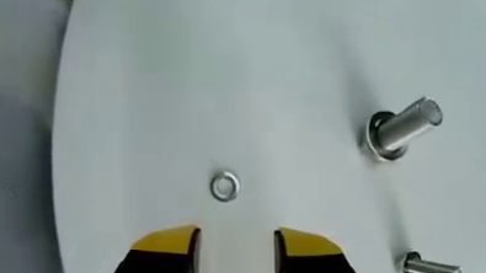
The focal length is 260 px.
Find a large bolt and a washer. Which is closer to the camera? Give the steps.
Large bolt: pixel (401, 128), depth ≈ 12.2 cm
Washer: pixel (225, 183), depth ≈ 15.9 cm
Compare the depths: 12.2 < 15.9
Answer: large bolt
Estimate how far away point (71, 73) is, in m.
0.19
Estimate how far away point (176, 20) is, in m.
0.20
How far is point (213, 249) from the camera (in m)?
0.14
